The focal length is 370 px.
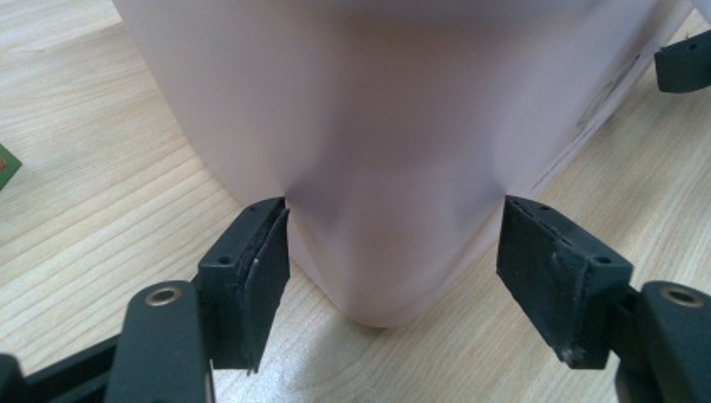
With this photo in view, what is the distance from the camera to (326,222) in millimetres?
87

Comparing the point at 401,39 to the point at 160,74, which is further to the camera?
the point at 160,74

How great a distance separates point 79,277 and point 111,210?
0.112 ft

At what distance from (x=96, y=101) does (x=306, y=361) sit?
0.659ft

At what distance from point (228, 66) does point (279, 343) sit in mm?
101

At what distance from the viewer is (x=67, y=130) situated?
202 mm

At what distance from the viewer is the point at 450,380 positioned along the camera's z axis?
13.1 centimetres

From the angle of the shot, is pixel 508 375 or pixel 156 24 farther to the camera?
pixel 508 375

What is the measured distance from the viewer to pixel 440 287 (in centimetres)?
13.5

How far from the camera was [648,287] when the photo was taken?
0.204ft

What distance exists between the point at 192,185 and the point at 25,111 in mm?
124

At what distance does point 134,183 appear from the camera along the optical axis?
0.181 meters

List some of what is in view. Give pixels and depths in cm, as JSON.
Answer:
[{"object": "box", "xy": [378, 168], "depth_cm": 6.6}]

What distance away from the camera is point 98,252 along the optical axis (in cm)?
15.8

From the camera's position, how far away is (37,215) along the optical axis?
16.8 centimetres

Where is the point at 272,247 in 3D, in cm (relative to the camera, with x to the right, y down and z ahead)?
(-1.9, 1.1, 8.4)

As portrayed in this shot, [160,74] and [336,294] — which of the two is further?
[160,74]

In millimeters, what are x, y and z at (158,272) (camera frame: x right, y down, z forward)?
(-83, 30, 153)
